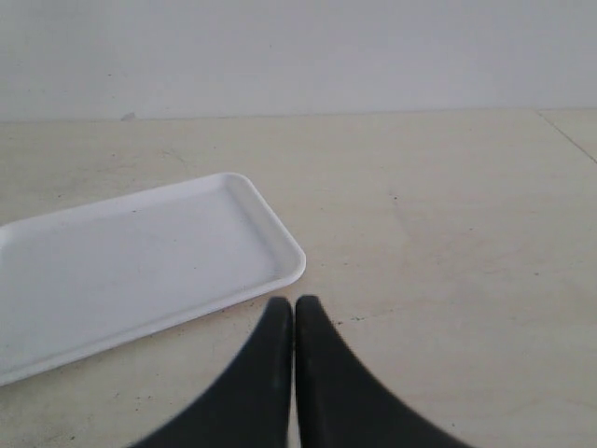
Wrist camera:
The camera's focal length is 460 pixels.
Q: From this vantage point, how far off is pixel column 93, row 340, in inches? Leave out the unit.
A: 13.4
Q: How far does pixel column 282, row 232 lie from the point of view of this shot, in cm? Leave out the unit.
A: 43.6
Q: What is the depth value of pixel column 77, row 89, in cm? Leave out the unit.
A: 63.8
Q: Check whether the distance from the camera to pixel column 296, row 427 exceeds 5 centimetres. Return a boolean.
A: true
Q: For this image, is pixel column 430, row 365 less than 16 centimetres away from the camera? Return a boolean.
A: false
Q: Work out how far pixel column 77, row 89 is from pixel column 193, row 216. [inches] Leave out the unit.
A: 12.3
